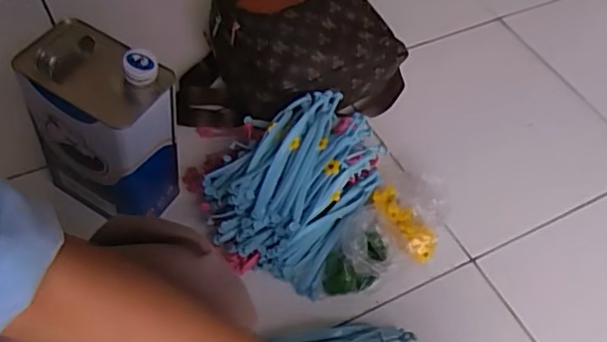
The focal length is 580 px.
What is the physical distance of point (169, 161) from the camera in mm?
750

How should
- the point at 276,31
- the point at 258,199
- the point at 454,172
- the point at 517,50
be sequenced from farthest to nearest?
the point at 517,50 > the point at 454,172 > the point at 276,31 > the point at 258,199

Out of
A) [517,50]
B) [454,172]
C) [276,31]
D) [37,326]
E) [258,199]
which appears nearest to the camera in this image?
[37,326]

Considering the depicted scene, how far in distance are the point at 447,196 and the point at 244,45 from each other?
373mm

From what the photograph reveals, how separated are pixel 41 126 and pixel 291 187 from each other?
318mm

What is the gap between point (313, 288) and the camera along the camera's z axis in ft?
2.55

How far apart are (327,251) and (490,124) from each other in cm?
39.3

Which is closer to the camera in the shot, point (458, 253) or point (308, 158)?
point (308, 158)

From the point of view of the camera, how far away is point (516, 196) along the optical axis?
3.008ft

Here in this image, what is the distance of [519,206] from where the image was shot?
90.8 cm

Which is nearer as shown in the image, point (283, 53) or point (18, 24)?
point (283, 53)

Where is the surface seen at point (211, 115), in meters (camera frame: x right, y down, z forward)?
(-0.141, -0.085, 0.875)

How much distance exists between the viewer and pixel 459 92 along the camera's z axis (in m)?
1.02

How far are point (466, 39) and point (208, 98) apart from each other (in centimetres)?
51.8

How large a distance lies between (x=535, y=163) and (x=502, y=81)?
0.18 m

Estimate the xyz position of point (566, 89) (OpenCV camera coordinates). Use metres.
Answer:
(0.469, -0.146, 1.083)

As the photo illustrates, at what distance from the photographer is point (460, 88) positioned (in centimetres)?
102.6

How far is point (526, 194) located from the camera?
92.4 cm

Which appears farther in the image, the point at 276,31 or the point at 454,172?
the point at 454,172

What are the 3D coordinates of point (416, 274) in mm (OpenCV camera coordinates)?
(153, 141, 808)

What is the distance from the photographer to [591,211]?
0.92m

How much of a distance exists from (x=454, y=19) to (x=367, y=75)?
346mm

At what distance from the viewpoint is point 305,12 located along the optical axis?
0.84 meters
